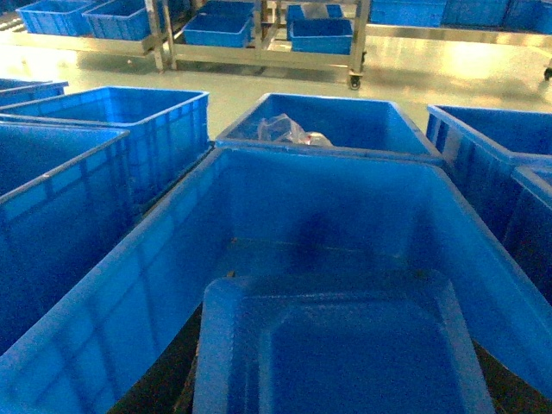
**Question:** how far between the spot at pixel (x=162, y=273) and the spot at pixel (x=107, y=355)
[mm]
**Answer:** about 94 mm

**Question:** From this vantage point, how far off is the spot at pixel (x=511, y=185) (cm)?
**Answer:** about 49.3 cm

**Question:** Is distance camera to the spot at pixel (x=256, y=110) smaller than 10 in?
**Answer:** no

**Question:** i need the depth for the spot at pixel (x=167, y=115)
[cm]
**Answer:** about 73.7 cm

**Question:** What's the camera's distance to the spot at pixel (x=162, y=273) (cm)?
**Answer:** about 33.4 cm

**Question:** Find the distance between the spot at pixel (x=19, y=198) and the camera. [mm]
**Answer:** about 363 mm

